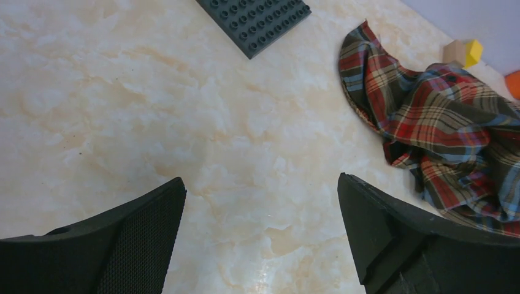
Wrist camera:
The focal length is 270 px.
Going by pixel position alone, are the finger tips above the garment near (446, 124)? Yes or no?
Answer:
no
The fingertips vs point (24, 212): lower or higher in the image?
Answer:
higher
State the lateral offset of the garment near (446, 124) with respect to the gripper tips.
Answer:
right 7.8 inches
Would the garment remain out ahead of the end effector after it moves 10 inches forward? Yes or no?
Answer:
no
